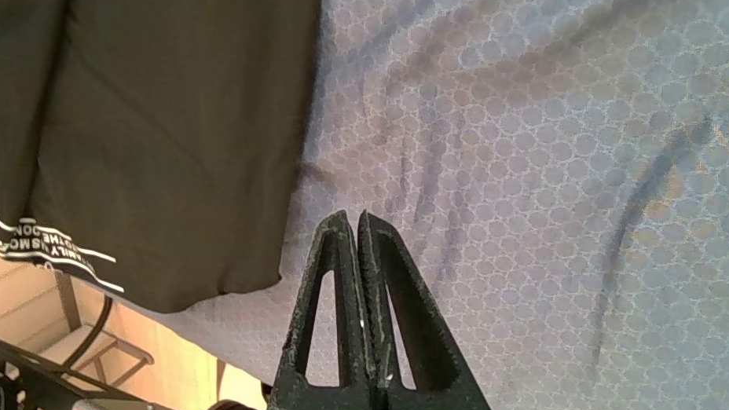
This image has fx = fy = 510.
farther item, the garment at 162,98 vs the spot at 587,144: the garment at 162,98
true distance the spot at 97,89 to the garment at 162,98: 5.5 centimeters
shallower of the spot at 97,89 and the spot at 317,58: the spot at 317,58
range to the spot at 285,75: 22.2 centimeters
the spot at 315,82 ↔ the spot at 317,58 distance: 1.1 centimeters
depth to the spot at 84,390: 54.3 centimeters
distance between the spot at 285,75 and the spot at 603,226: 14.2 centimeters
